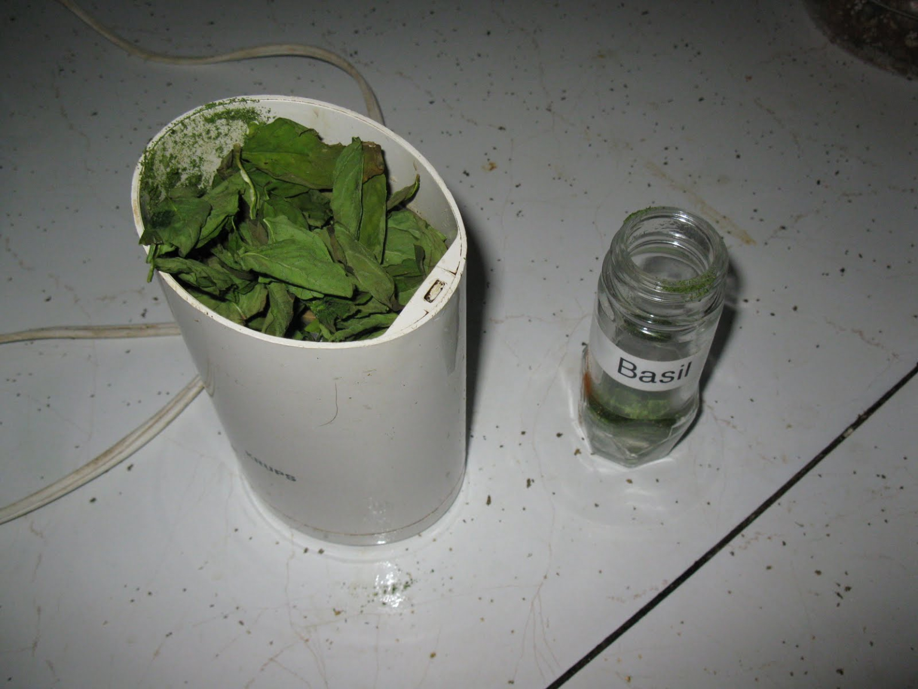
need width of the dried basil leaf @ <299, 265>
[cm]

1.5 centimetres

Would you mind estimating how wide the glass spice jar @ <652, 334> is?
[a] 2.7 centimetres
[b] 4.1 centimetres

b

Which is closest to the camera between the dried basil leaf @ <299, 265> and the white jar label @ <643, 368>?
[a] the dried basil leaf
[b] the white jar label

a

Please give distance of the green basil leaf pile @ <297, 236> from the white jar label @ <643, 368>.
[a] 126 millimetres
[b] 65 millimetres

a

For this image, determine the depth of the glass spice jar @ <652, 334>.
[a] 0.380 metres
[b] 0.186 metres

a

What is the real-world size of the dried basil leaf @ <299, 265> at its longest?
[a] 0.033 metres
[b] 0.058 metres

a

